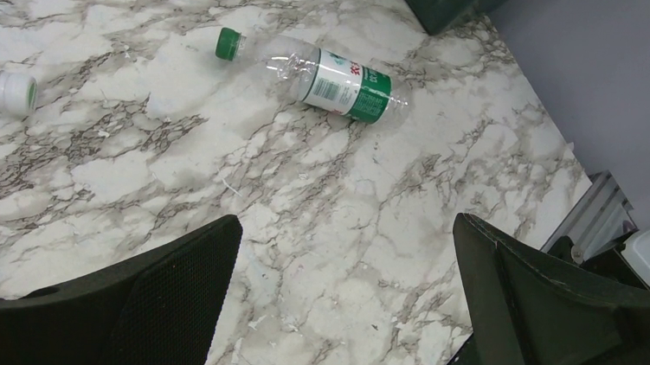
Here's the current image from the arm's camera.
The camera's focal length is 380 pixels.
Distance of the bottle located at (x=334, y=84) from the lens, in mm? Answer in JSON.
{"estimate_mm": 409}
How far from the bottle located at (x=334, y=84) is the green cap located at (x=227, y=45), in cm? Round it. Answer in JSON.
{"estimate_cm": 12}
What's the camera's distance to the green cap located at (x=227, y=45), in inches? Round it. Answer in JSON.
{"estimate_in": 15}
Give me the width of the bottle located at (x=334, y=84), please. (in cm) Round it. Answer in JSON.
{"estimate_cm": 6}
